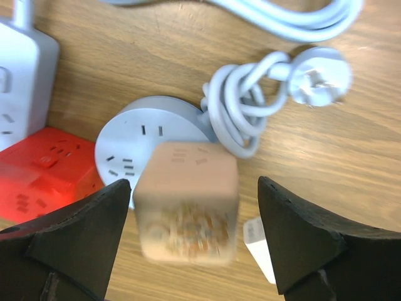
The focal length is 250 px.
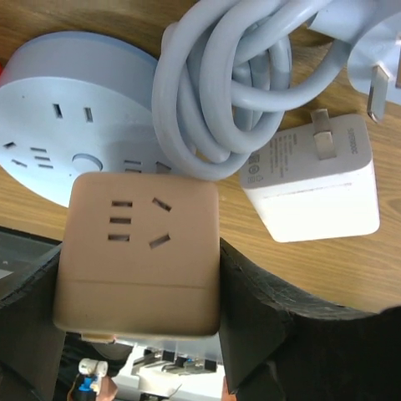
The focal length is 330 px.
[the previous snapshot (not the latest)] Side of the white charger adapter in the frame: left.
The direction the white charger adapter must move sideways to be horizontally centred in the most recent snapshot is left.
